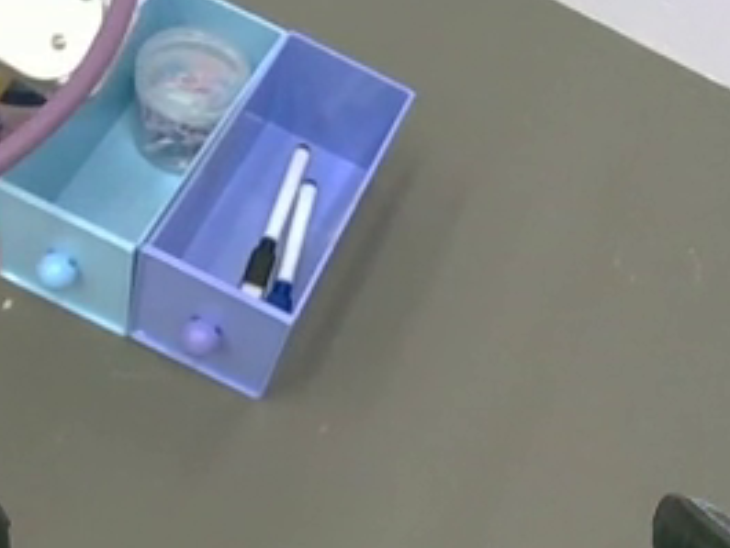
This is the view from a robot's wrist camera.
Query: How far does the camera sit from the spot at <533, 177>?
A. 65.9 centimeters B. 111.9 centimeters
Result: A
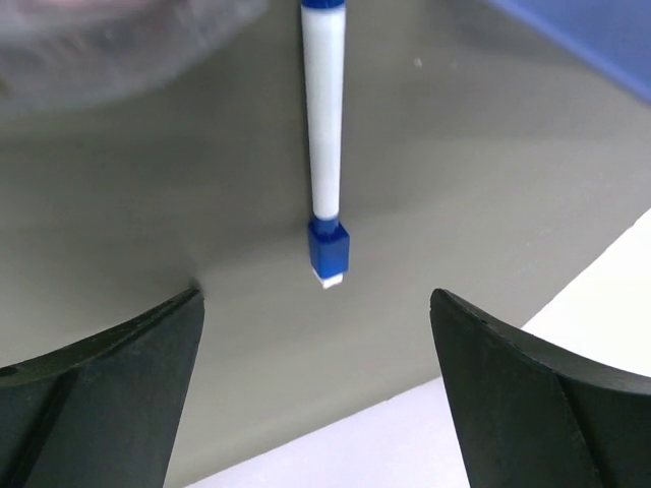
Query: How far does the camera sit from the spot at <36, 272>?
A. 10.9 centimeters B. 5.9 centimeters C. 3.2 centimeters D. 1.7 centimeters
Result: A
